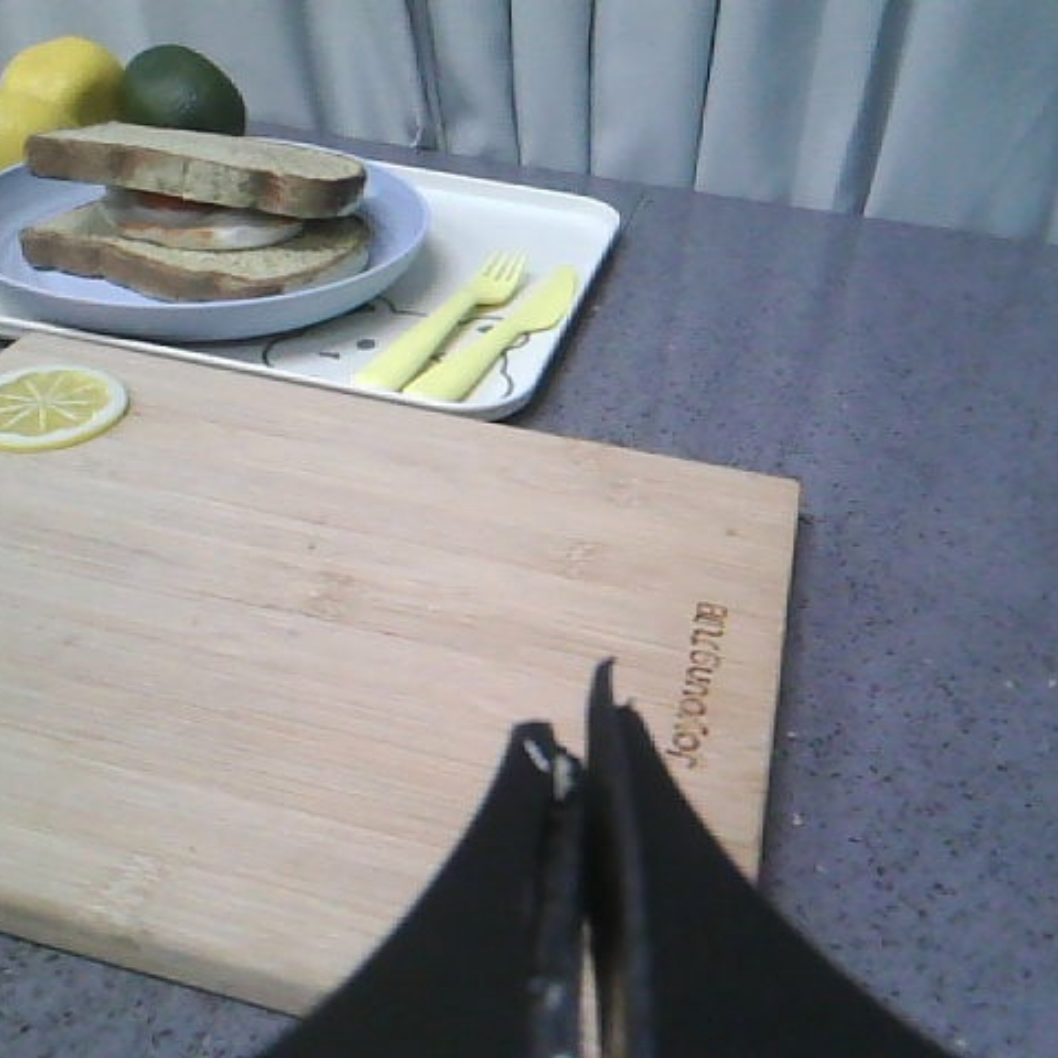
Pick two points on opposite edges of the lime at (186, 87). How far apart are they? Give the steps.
Real span ≈ 6.6 cm
Endpoints: (121, 80), (239, 93)
Span in the image = √((239 − 121)² + (93 − 80)²) = 119 px
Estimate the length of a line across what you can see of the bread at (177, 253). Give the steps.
Real span ≈ 16.1 cm
Endpoints: (20, 246), (363, 263)
Span in the image = √((363 − 20)² + (263 − 246)²) = 343 px
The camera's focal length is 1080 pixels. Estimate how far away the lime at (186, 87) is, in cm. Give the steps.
Depth = focal length × real span / span in the image = 1080 × 6.6 / 119 = 59.9 cm
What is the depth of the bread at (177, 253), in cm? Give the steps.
Depth = focal length × real span / span in the image = 1080 × 16.1 / 343 = 50.7 cm
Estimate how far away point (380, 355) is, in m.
0.48
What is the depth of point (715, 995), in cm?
6.7
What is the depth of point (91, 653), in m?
0.32
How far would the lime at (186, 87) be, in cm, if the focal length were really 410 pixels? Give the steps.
Depth = focal length × real span / span in the image = 410 × 6.6 / 119 = 22.7 cm
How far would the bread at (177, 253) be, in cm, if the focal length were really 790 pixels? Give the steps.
Depth = focal length × real span / span in the image = 790 × 16.1 / 343 = 37.1 cm
